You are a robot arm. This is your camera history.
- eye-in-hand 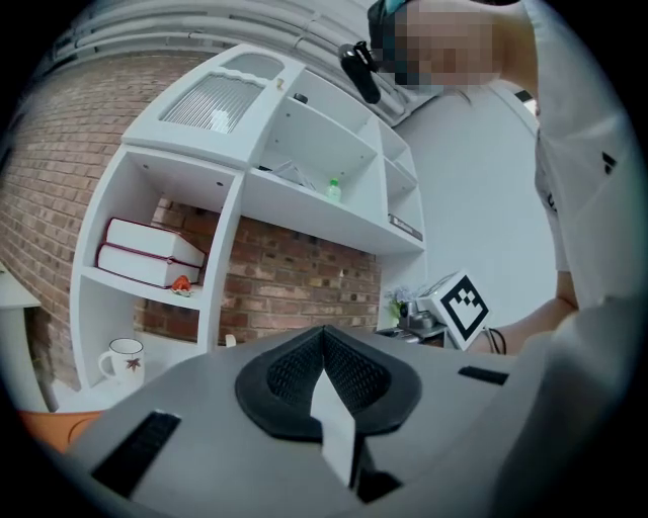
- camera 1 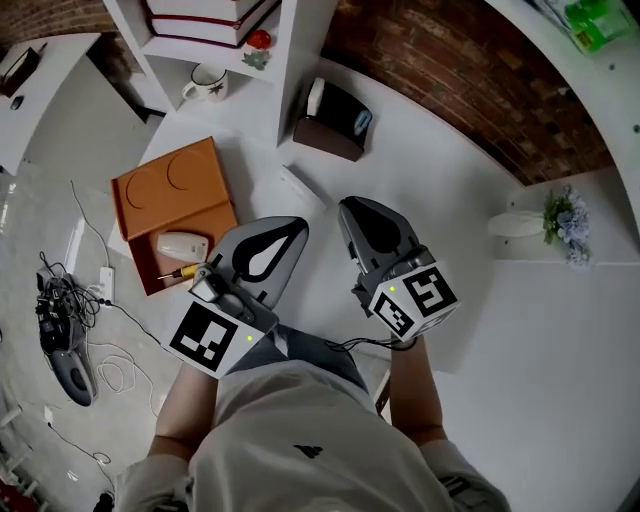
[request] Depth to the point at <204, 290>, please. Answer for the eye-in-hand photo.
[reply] The depth is 20 cm.
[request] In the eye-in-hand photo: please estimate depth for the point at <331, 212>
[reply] About 40 cm.
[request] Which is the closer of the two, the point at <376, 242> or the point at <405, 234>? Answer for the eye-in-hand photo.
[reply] The point at <405, 234> is the nearer one.
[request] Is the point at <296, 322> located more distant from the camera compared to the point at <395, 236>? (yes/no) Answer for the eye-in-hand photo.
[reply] yes
